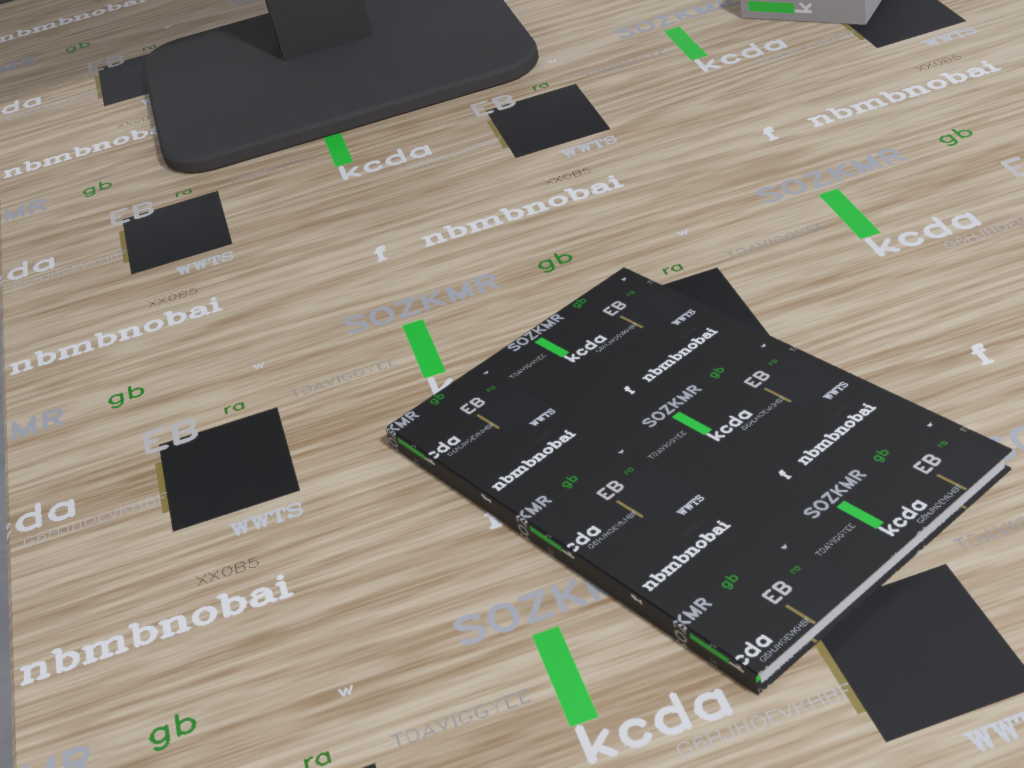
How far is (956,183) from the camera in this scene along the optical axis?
0.697 meters

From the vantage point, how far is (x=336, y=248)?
747 mm

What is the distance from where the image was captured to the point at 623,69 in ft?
2.761

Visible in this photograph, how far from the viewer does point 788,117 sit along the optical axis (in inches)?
30.31

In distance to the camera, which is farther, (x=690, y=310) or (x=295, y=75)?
(x=295, y=75)

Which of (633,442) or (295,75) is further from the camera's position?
(295,75)

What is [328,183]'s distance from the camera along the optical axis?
2.623 ft

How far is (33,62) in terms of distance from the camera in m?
0.993

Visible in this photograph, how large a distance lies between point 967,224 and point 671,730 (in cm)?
30.0

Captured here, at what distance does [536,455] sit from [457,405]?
1.93 inches

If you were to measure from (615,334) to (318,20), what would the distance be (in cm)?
35.9

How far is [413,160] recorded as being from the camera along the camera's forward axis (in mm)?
803

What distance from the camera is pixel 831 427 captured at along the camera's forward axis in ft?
1.863

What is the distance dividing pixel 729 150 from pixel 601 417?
0.714 feet

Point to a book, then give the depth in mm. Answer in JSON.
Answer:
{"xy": [700, 469], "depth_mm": 562}

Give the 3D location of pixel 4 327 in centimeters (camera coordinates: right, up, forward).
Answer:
(-24.8, 2.8, 74.4)

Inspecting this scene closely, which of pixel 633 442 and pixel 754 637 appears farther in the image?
pixel 633 442

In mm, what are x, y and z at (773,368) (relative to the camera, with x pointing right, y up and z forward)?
(103, 6, 601)
